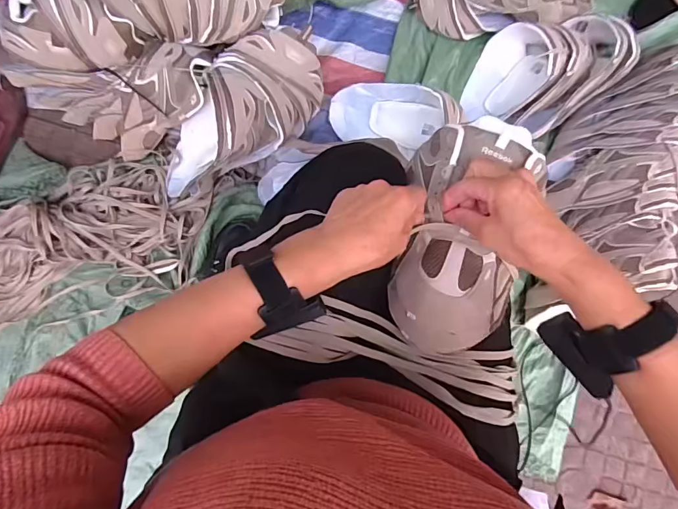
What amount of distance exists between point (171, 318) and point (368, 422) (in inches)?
6.26

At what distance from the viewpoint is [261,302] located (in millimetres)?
308

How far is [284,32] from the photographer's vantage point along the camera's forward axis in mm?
617

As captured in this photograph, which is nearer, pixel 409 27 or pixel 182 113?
pixel 182 113

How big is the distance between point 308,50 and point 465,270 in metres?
0.45

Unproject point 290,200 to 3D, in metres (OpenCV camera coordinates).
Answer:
(-0.057, -0.064, 0.472)

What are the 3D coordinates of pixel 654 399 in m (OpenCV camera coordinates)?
(0.218, 0.099, 0.301)

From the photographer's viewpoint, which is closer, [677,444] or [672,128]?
[677,444]

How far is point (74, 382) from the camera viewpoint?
0.842ft

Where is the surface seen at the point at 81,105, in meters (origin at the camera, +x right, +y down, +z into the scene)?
(-0.445, -0.257, 0.672)

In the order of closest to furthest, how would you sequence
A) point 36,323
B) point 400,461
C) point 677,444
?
point 400,461
point 677,444
point 36,323

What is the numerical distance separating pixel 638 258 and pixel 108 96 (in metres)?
0.88

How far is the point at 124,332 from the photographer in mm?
284

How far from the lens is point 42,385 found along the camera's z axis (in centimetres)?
25.0

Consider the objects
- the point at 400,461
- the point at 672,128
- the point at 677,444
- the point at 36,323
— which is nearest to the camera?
the point at 400,461

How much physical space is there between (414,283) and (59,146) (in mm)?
756

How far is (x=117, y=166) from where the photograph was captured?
2.353 feet

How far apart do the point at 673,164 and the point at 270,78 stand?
664 mm

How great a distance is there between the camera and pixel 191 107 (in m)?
0.67

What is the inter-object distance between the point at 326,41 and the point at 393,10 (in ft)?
0.49

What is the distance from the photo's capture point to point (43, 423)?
0.760 feet

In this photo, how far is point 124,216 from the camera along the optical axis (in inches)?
28.03

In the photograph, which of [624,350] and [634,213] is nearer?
[624,350]
